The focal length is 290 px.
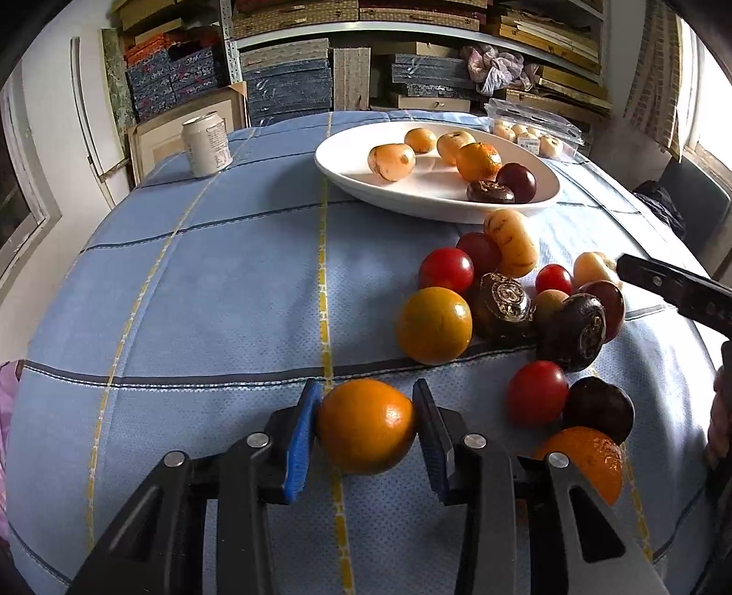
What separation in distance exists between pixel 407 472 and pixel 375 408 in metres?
0.045

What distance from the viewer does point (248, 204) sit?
265 millimetres

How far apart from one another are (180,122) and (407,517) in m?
1.487

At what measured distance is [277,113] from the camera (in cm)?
109.4

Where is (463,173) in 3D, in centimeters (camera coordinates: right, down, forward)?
(9.9, -12.8, 26.3)

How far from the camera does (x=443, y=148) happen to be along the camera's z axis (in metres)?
0.288

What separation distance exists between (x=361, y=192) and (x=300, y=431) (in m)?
0.176

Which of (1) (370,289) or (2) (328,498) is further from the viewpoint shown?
(1) (370,289)

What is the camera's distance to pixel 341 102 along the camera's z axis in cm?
111.0

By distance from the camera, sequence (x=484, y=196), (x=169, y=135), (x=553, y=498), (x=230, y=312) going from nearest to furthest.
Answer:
1. (x=553, y=498)
2. (x=230, y=312)
3. (x=484, y=196)
4. (x=169, y=135)

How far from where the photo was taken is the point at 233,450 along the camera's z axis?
0.066 metres

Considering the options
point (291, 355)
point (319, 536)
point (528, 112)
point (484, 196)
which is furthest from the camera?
point (528, 112)

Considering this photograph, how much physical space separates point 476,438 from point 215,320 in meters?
0.163

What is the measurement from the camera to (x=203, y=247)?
221mm

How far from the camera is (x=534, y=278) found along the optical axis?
0.184m

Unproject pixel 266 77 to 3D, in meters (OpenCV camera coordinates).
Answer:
(-0.442, -0.993, 0.953)

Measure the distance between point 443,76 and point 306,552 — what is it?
1503 millimetres

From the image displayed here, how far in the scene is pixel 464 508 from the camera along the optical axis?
0.094 metres

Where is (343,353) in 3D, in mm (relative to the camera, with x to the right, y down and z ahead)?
(-12, 30, 150)

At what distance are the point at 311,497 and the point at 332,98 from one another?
1.419 metres

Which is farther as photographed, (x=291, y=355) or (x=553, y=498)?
(x=291, y=355)

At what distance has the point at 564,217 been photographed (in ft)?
0.820
